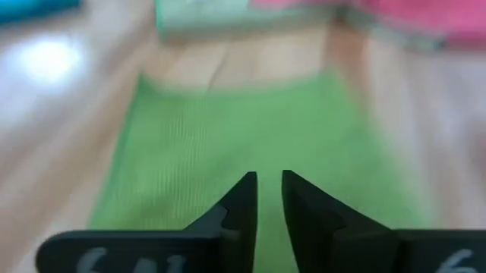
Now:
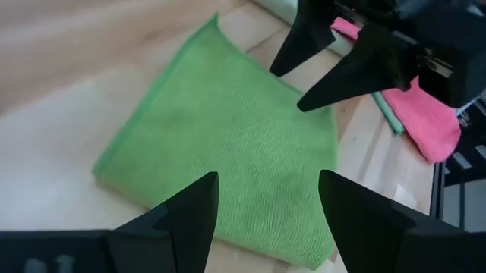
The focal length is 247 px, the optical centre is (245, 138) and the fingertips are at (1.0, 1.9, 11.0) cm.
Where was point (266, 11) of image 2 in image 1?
[205, 45]
